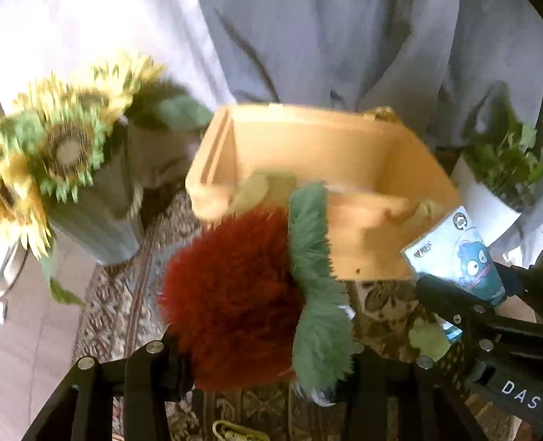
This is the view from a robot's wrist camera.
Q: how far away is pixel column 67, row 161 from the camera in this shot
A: 0.125 meters.
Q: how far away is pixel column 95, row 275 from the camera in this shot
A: 0.285 meters.
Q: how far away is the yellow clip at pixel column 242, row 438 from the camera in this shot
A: 0.158 meters.
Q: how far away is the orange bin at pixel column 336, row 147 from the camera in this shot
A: 0.351 meters.
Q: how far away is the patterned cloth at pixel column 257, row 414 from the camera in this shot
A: 0.193 meters.
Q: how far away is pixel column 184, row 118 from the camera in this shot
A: 0.269 meters.
